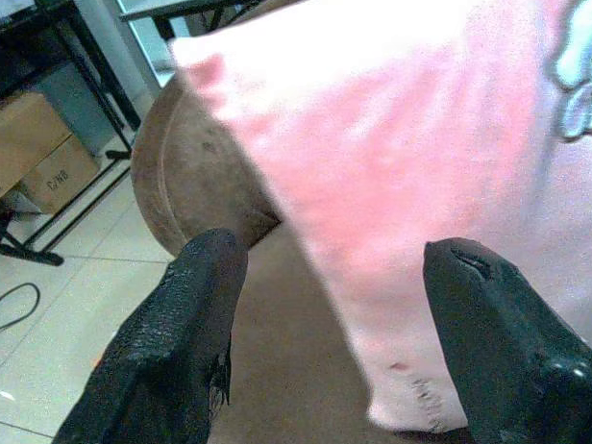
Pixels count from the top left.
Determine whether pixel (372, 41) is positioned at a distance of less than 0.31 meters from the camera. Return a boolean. true
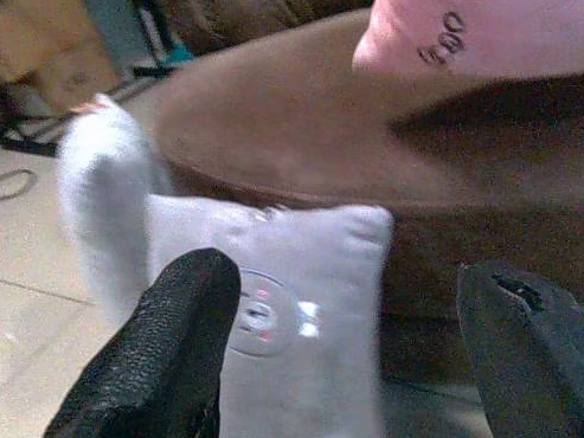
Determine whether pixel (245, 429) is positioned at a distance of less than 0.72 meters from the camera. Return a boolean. true
